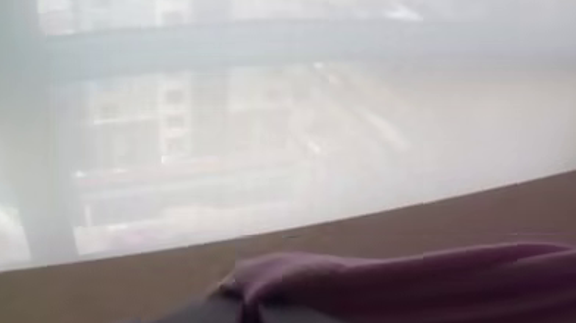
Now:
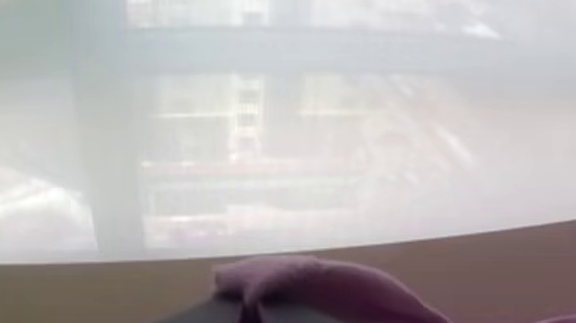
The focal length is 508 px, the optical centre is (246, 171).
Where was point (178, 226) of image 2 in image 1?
[115, 232]
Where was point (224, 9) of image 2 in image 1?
[145, 10]
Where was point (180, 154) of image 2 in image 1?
[110, 160]
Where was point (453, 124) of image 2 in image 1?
[381, 107]
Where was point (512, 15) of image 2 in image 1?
out of view
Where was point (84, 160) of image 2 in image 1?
[16, 174]
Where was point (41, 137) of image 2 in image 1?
out of view
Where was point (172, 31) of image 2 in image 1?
[93, 36]
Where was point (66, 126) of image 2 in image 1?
out of view
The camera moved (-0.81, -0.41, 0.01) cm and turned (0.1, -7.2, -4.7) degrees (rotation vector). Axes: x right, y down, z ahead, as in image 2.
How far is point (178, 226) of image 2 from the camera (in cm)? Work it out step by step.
Match in image 1: (115, 232)
Lens distortion: small
With the camera's turn undone = (115, 232) rotated by (-0.1, 7.2, 4.7) degrees = (177, 223)
Disparity in y = 223 − 226 = -3 px, too small to triangulate
Depth ≈ 87.4 cm
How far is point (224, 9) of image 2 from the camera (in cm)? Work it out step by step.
Match in image 1: (145, 10)
Lens distortion: too large to triangulate
Depth ≈ 68.5 cm
